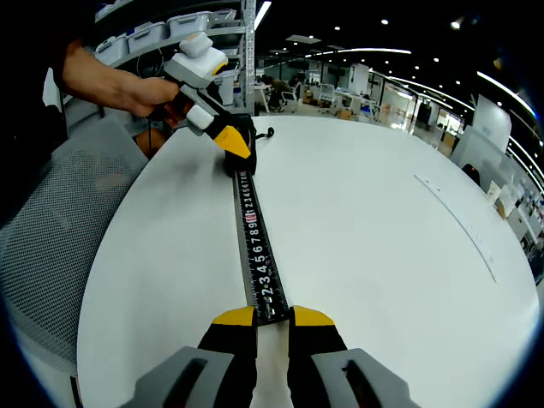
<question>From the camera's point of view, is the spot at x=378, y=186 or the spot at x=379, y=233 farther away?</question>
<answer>the spot at x=378, y=186</answer>
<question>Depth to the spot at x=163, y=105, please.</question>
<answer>approx. 20.0 centimetres</answer>
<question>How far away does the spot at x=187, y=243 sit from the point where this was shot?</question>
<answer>approx. 16.1 centimetres</answer>
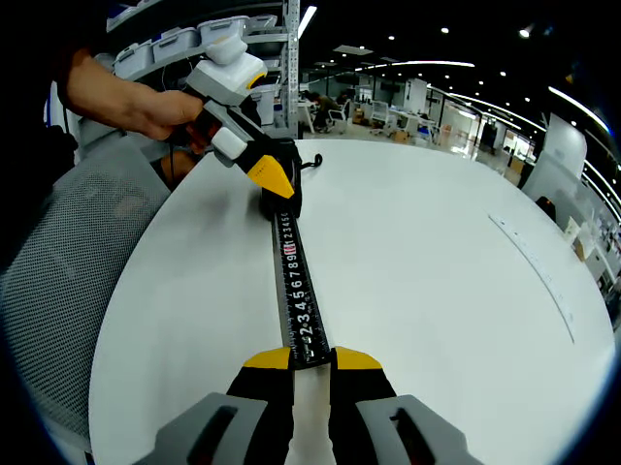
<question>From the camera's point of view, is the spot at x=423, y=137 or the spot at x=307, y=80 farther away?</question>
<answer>the spot at x=307, y=80</answer>
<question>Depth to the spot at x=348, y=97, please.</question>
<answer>approx. 414.5 centimetres</answer>
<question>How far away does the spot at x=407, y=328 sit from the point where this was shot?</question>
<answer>approx. 13.6 centimetres</answer>
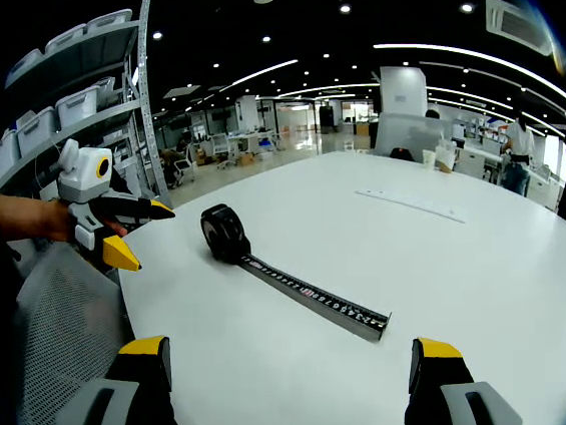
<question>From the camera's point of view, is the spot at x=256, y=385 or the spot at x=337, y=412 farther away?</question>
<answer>the spot at x=256, y=385</answer>
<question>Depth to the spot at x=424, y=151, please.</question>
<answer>approx. 77.4 centimetres</answer>
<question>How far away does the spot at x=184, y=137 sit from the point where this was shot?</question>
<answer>approx. 504.1 centimetres</answer>
